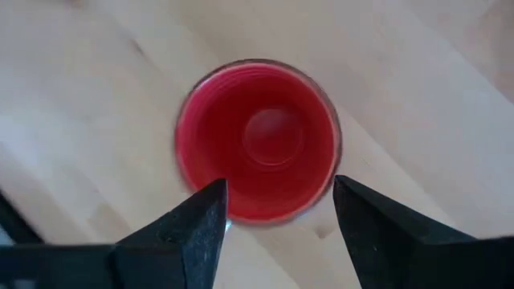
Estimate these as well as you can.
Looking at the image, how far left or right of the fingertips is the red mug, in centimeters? Left 1.0 cm.
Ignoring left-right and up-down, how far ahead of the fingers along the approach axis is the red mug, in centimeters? 10.9 cm.
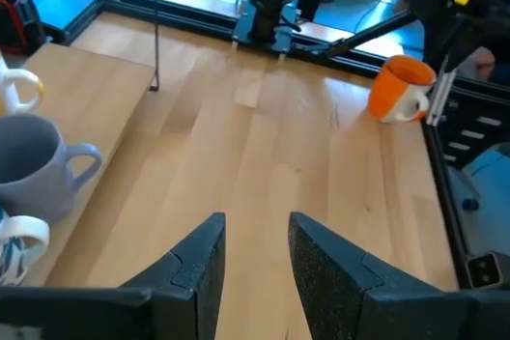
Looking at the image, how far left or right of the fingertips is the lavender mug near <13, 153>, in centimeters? Left 23.1 cm.
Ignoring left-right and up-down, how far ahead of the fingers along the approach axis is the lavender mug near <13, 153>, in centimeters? 20.8 cm.
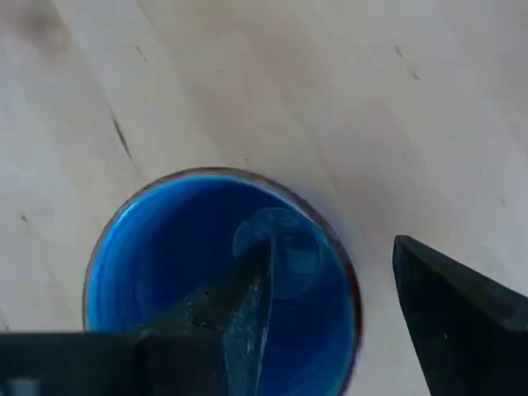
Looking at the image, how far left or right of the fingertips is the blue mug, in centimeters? Left 5.8 cm.
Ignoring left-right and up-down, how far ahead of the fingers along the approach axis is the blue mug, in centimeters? 4.6 cm.
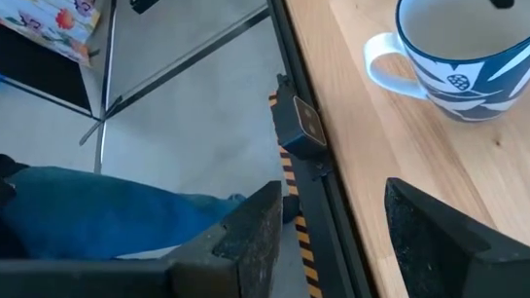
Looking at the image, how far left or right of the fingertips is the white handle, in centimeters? Right 4.5 cm.
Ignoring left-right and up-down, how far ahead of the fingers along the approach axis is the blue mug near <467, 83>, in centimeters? 8.7 cm.
